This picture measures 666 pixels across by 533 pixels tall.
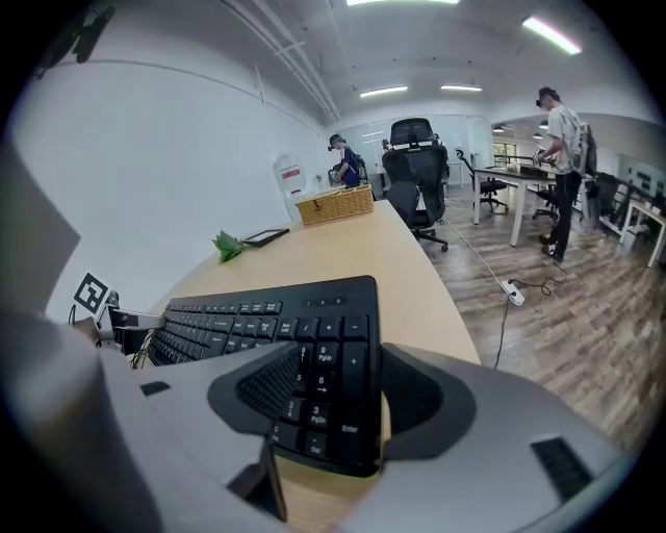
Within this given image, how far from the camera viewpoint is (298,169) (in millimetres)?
1487

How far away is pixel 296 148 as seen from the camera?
2.008m

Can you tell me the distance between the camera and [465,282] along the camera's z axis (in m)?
1.020

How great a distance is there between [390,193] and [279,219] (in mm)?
1102

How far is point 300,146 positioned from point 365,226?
8.488 ft

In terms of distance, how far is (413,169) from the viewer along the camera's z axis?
3.424 feet

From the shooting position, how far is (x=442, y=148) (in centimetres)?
86.0

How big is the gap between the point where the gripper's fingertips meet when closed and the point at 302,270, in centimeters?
23.5

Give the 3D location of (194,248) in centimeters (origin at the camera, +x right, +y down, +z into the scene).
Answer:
(-78.3, -10.5, 69.4)

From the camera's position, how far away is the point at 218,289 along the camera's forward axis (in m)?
0.367

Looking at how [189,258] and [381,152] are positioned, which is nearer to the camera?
[189,258]

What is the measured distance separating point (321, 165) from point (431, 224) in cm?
283.2

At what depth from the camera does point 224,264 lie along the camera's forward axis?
53.8 centimetres

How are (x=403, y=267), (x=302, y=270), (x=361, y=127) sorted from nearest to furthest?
(x=403, y=267)
(x=302, y=270)
(x=361, y=127)

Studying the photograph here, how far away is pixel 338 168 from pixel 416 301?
3.731m

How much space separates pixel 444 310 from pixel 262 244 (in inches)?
23.70

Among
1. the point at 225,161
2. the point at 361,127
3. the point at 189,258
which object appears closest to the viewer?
the point at 189,258

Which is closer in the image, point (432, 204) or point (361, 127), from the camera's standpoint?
point (432, 204)

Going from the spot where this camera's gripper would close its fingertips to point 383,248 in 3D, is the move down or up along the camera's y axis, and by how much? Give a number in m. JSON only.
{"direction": "up", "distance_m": 0.092}

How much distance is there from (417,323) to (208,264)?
838mm

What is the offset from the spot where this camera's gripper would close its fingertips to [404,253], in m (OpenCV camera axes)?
(0.136, -0.079, 0.173)

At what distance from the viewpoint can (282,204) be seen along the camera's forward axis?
161.9 cm

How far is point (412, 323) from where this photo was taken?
0.160m

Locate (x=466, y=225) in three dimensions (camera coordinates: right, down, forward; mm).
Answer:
(1802, -573, 1743)

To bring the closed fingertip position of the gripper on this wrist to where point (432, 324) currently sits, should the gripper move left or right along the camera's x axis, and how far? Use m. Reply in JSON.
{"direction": "right", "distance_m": 0.114}

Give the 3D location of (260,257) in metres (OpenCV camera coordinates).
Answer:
(-0.240, -0.031, 0.476)

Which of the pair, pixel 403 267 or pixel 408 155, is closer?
pixel 403 267
